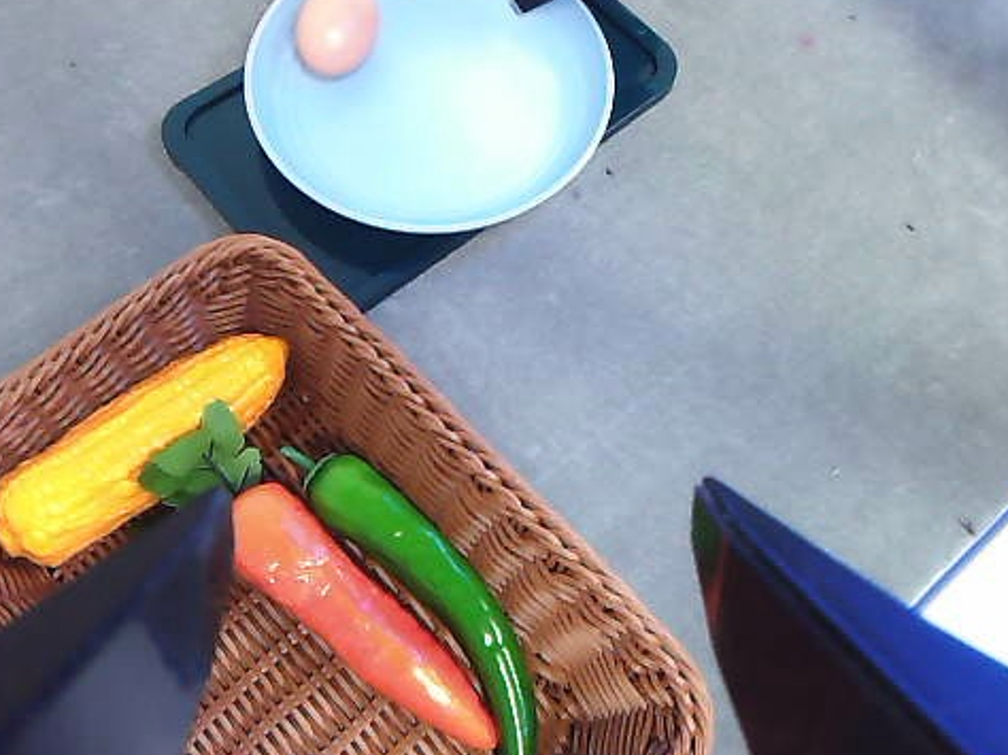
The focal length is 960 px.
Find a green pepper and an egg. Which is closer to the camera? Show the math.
Green pepper: pixel (354, 498), depth ~ 40.6 cm
Egg: pixel (339, 15), depth ~ 53.4 cm
Compare the depths: 40.6 < 53.4
Closer: green pepper
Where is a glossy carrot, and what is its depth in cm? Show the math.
Location: (288, 554)
Edge pixels: (235, 500), (475, 748)
Size in the image = sqrt((475 - 235)**2 + (748 - 500)**2) = 345 px
Actual size ~ 13.7 cm
Distance from the camera = focal length * actual size / size in the image = 960 * 13.7 / 345 = 38.1 cm
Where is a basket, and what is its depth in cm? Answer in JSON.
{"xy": [624, 700], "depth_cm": 38.3}
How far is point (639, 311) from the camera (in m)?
0.506
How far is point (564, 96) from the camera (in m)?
0.558
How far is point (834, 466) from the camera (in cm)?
47.2
